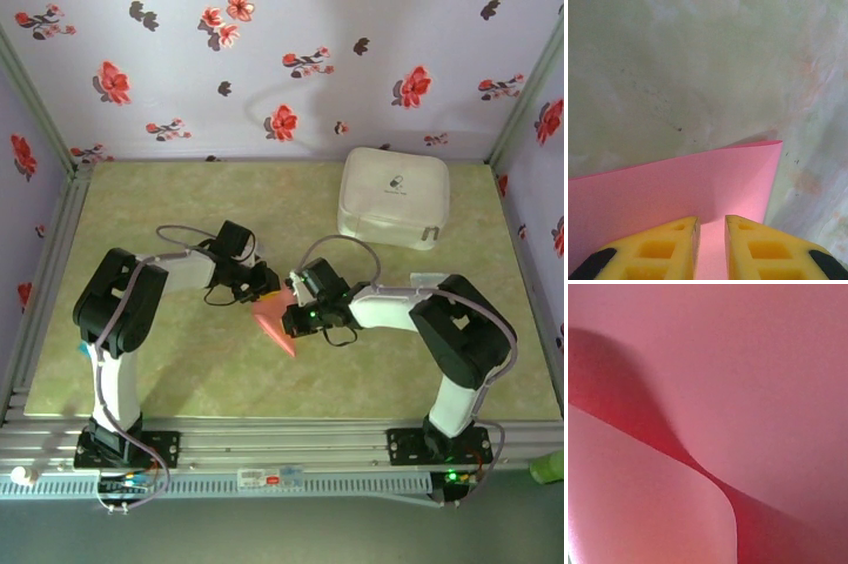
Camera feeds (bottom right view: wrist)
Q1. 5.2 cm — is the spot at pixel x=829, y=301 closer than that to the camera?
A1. No

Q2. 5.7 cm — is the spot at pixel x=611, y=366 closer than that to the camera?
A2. No

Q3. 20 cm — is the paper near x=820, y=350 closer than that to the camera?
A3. Yes

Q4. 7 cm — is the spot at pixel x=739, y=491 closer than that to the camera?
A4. No

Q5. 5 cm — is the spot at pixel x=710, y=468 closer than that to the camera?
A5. No

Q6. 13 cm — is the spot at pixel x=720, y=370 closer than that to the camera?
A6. Yes

